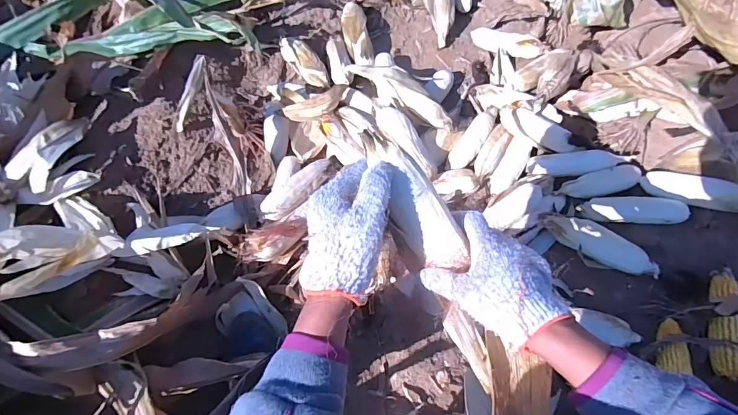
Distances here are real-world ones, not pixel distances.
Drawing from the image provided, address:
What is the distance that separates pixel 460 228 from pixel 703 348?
2.034 feet

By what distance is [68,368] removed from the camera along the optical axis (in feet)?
1.910

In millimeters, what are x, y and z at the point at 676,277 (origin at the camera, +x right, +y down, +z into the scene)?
(602, 137, 754)

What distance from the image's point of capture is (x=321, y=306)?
0.313 m

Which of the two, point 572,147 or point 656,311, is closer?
point 656,311

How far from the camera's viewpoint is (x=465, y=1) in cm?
113.1

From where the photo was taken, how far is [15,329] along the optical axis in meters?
0.719

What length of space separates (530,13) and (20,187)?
50.11 inches

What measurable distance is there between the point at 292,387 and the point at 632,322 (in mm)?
722

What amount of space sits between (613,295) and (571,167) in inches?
11.03

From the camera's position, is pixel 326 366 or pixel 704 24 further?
pixel 704 24

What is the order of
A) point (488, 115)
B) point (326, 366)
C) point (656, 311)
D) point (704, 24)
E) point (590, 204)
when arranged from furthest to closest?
point (488, 115) → point (590, 204) → point (656, 311) → point (704, 24) → point (326, 366)

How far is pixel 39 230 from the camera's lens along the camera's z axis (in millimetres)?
737

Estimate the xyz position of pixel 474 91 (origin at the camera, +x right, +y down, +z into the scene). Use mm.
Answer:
(271, -295, 997)

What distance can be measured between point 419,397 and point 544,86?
715 millimetres

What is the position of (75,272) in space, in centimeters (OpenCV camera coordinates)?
(-52.5, 11.6, 72.1)

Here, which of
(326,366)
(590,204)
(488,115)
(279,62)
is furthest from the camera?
(279,62)

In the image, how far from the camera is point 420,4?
116.3 centimetres

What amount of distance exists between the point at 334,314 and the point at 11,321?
0.740m

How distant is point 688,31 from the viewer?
0.704m

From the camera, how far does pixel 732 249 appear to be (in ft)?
2.411

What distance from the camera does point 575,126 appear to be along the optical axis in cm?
94.9

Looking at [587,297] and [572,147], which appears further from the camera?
[572,147]
